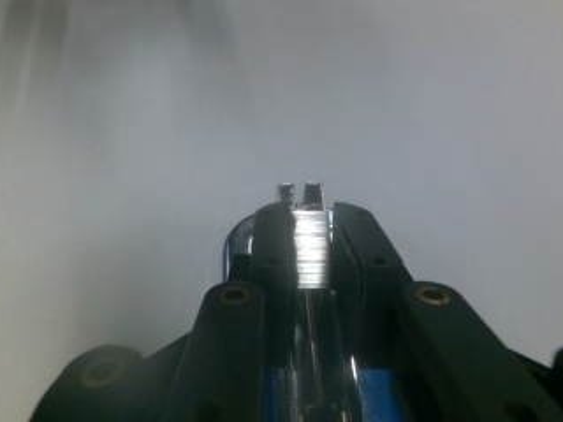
Operator: which is deeper pixel (446, 275) or pixel (343, 113)
Robot: pixel (343, 113)
Operator: Depth estimate for pixel (208, 359), please. (in centimetres) Number only.
Robot: 5.5
Operator: What's the distance from my viewpoint to pixel (412, 271) in centimetres? Number only.
Robot: 15.1
Operator: How far is pixel (463, 48) from where the picture was taken in centimetres? Number only.
Robot: 22.0
